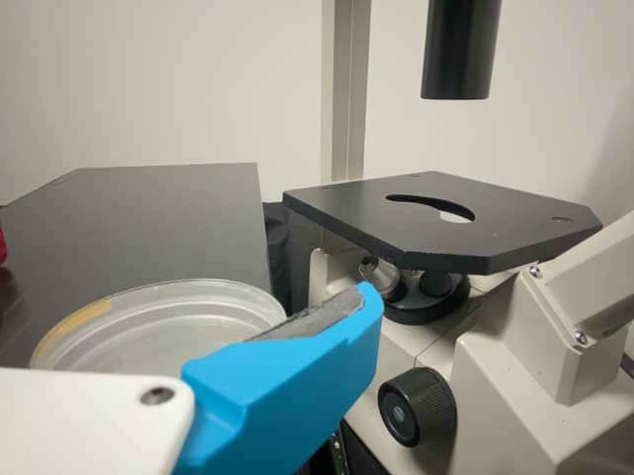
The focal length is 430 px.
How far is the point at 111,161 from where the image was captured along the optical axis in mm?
938

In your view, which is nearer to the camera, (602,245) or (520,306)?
(602,245)

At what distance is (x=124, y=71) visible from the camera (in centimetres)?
88.1

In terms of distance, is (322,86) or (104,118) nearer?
(322,86)

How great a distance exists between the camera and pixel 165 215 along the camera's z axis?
15.39 inches

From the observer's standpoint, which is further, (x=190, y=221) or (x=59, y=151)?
(x=59, y=151)

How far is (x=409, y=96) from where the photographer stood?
0.936m

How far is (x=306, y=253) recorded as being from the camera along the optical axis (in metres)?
0.657

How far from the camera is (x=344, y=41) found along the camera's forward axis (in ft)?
1.292

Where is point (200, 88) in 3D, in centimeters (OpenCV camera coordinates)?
(-24.3, -31.2, 90.9)

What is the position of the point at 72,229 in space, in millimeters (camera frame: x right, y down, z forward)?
(-200, -7, 358)

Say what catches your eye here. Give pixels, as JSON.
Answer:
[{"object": "lid", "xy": [159, 318]}]

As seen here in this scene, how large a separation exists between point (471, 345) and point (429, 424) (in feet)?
0.179

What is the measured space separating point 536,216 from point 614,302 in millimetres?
99

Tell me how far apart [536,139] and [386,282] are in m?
0.489

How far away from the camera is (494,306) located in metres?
0.270

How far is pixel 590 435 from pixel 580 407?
0.017m

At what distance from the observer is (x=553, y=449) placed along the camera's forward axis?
0.727 ft
